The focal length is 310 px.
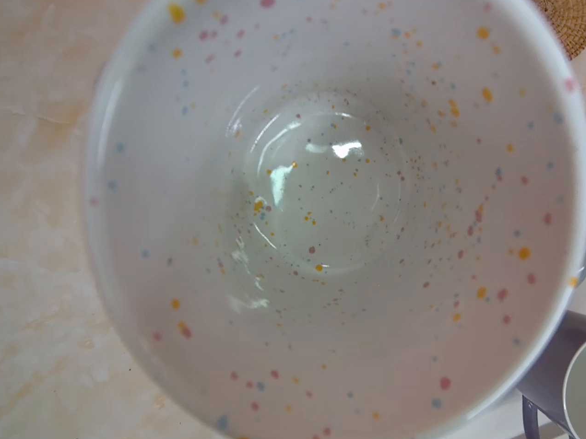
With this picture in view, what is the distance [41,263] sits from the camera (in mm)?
302

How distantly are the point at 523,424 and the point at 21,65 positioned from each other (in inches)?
21.04

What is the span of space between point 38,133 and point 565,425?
1.562ft

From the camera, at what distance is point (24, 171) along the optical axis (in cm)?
30.2

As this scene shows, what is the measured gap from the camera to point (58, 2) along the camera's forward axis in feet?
0.980

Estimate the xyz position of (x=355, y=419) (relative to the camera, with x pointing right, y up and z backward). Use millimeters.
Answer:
(12, -35, -58)

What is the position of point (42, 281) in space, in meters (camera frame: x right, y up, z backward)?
(-0.212, -0.049, -0.302)

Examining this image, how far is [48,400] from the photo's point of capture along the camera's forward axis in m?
0.304

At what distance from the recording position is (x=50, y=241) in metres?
0.302

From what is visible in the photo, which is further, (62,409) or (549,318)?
(62,409)

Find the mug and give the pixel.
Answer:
(331,192)

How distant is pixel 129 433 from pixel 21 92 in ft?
0.963

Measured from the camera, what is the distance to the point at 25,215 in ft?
0.991

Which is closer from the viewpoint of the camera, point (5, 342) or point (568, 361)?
point (568, 361)

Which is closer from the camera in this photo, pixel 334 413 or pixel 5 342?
pixel 334 413

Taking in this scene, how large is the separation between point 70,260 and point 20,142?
104 mm

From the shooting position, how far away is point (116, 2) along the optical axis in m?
0.296

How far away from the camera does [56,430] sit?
0.304 metres
